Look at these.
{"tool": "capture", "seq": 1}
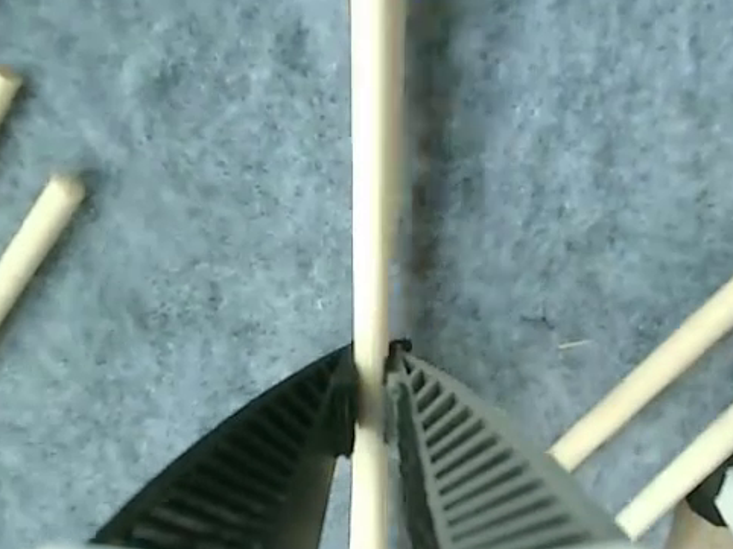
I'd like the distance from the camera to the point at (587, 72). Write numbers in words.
Ten centimetres.
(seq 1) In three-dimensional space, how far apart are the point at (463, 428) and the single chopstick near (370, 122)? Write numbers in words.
Five centimetres.
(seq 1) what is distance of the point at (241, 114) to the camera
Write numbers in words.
Eleven centimetres.
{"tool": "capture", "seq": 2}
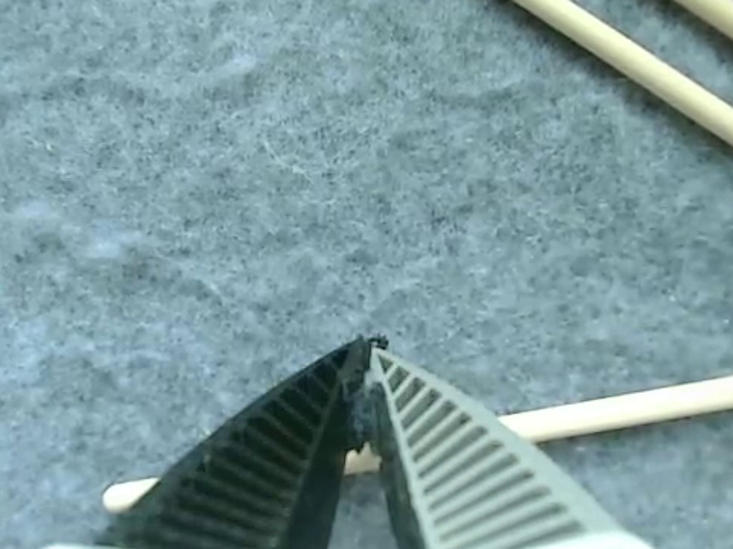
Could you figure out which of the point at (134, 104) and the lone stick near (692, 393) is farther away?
The point at (134, 104).
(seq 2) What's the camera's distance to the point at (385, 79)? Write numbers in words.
Fourteen centimetres.
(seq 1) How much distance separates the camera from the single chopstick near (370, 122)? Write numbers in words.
Eleven centimetres.
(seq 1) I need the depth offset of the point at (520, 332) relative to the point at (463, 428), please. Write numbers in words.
Two centimetres.
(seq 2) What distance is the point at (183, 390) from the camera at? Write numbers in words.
Fourteen centimetres.
